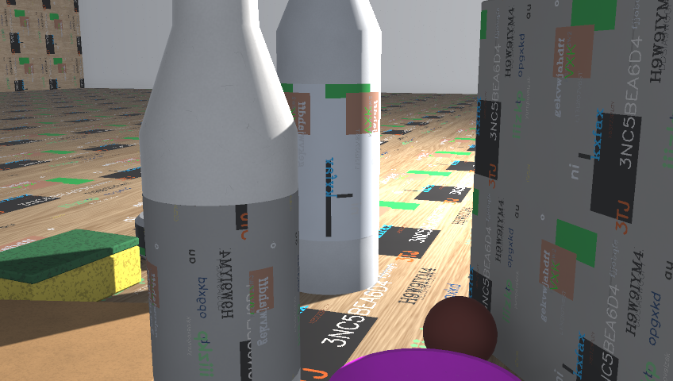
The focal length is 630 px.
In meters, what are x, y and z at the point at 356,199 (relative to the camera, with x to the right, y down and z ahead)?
(0.014, 0.006, 0.448)

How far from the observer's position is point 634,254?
251 millimetres

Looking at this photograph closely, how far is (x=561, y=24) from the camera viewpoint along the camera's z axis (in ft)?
0.94

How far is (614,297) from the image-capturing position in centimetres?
26.3

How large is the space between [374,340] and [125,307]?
0.15m

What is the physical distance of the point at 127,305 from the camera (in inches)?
14.97

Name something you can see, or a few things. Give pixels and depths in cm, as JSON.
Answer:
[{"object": "sponge", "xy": [71, 267], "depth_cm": 41.5}, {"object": "ball", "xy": [461, 327], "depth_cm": 32.5}]

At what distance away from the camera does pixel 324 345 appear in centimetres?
37.4

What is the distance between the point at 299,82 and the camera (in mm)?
432

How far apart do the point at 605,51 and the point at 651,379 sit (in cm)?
13.2

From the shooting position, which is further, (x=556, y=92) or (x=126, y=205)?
(x=126, y=205)

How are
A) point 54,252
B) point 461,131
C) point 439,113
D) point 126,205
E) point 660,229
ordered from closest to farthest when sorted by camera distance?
point 660,229
point 54,252
point 126,205
point 461,131
point 439,113

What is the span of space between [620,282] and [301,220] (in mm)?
238

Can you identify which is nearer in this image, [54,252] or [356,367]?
[356,367]

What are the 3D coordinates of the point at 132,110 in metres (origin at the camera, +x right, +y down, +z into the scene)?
(-0.724, -0.284, 2.250)

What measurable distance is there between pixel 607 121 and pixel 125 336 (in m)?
0.26

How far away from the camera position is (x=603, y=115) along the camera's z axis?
26.3cm

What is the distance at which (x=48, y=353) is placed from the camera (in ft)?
1.04
